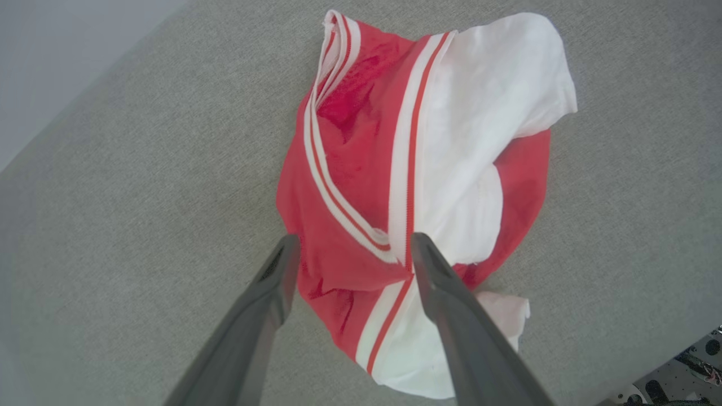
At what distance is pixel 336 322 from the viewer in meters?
0.174

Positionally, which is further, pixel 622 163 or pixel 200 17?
pixel 200 17

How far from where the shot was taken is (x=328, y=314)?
0.175 m

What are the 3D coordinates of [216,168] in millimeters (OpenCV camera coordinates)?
(-118, -39, 225)

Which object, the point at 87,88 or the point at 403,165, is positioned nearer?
the point at 403,165

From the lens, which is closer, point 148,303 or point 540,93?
point 540,93

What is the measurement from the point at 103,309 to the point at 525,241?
0.365 meters

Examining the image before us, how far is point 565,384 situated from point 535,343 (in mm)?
46

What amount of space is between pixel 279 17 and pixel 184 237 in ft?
0.663

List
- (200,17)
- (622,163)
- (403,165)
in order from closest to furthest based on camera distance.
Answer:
(403,165) → (622,163) → (200,17)

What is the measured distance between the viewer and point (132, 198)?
0.236 meters

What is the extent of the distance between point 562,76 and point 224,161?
24.1 centimetres

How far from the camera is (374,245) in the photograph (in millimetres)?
143

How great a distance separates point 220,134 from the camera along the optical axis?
22.7cm

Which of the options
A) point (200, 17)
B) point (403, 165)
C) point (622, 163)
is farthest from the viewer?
point (200, 17)

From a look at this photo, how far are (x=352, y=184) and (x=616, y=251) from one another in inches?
8.30

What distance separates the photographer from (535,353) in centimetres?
21.2

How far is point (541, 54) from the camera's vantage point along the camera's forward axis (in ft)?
0.467

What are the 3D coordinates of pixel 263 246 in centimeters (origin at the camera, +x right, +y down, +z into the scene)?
(-7.8, 2.4, 22.0)

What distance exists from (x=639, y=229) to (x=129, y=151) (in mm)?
428

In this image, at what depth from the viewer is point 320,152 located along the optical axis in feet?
0.502

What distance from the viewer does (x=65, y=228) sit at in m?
0.248

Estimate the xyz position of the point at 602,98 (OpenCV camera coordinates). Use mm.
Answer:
(181, -88, 198)
